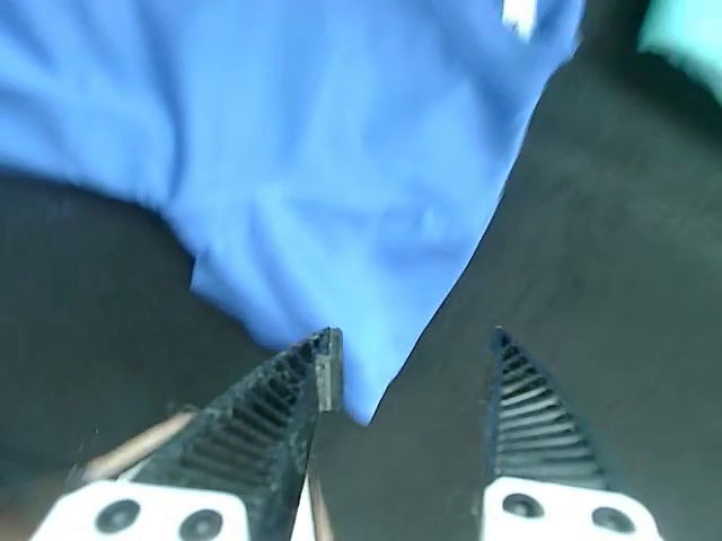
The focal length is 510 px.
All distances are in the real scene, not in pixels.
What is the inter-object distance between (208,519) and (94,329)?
0.650 ft

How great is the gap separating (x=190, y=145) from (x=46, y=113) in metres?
0.060

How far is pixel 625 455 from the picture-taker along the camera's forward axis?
0.277 metres

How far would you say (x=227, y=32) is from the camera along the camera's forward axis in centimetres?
21.2

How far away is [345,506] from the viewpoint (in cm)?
27.5

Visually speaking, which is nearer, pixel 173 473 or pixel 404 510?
pixel 173 473

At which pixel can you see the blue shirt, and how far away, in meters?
[293, 169], 0.229 meters

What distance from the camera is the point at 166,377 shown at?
251mm

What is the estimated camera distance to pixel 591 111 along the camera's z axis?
229 millimetres

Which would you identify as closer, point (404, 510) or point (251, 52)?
point (251, 52)

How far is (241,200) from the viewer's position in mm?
230

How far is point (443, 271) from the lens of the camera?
0.245 m

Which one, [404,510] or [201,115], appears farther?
[404,510]

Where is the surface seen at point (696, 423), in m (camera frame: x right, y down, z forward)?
(0.182, 0.086, 0.274)

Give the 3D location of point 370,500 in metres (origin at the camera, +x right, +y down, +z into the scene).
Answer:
(0.008, 0.127, 0.275)

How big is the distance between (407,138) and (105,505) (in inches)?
7.40

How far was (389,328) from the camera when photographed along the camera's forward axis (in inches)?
9.82

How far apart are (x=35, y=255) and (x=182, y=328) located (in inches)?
2.84
